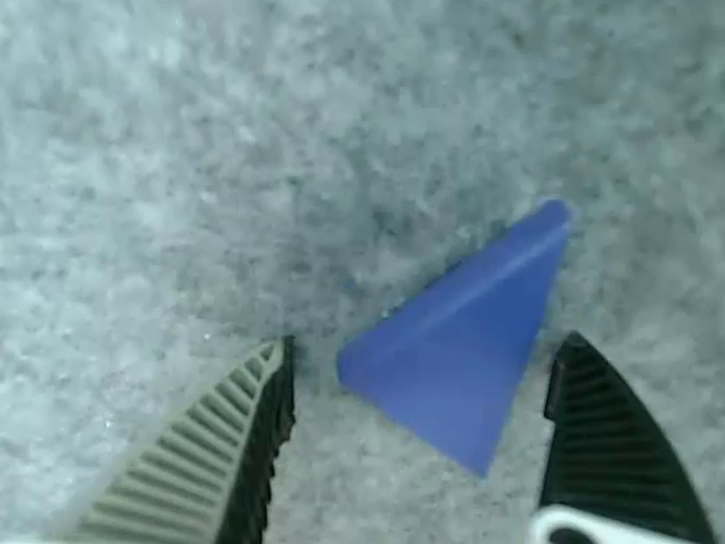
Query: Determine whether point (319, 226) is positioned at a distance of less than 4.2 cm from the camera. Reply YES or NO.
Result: NO.
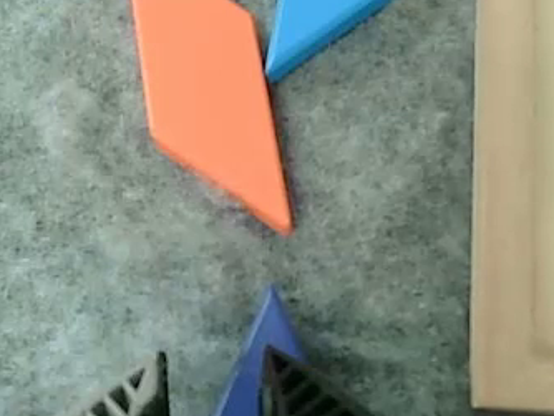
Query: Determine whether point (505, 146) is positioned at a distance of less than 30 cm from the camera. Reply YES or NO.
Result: YES.
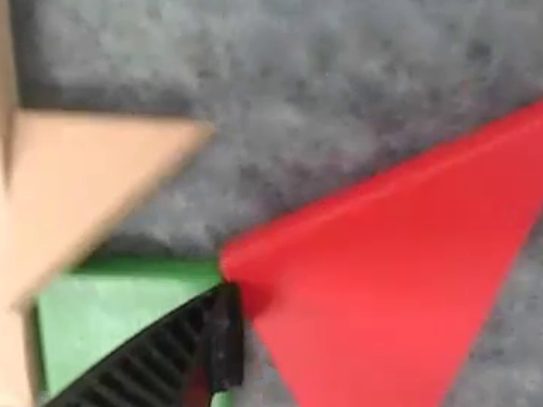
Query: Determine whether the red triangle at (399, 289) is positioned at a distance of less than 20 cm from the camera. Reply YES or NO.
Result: YES.
